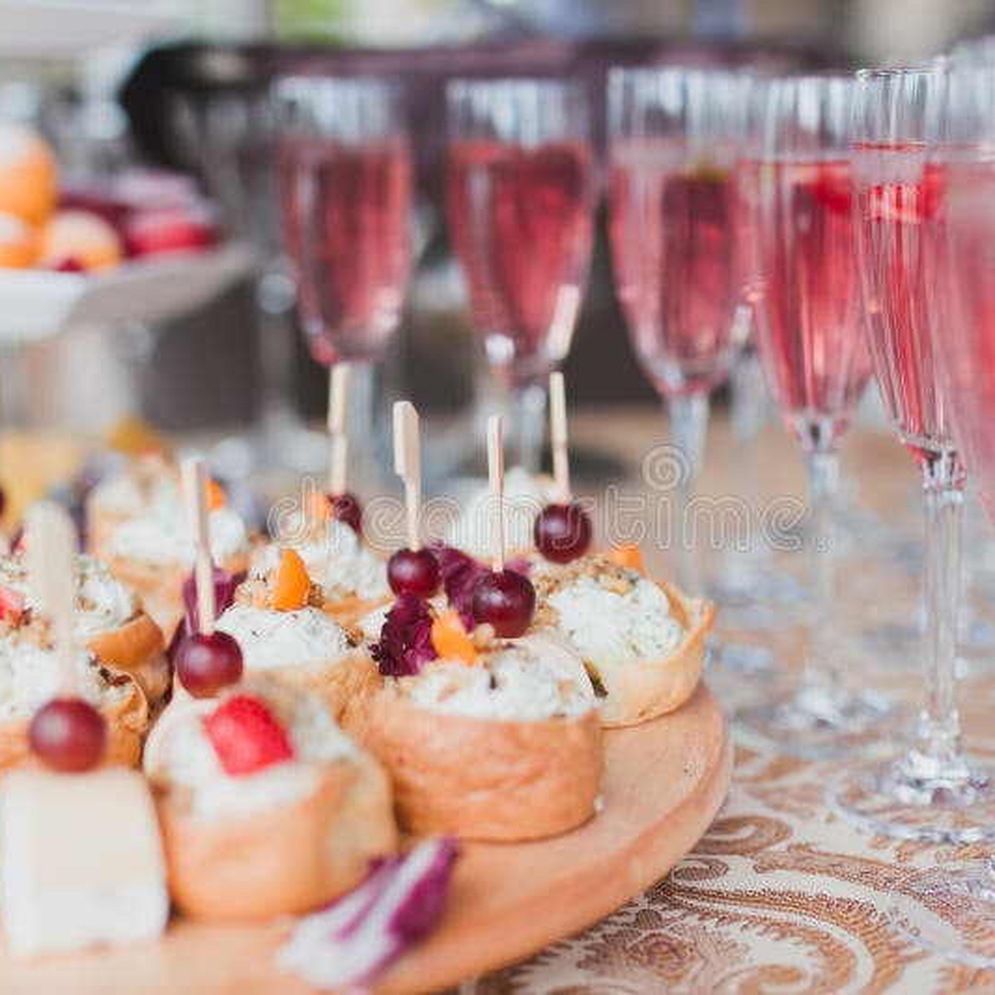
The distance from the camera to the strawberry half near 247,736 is 51.0 centimetres.
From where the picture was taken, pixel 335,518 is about 67.2 centimetres away.
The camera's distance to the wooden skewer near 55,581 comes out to 50.5 centimetres.
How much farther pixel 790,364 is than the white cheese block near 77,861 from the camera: 19.4 centimetres.
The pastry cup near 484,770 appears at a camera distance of 53.2 centimetres.
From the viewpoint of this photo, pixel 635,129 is 72.8 centimetres away.
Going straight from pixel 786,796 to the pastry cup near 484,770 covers 11.6 centimetres.
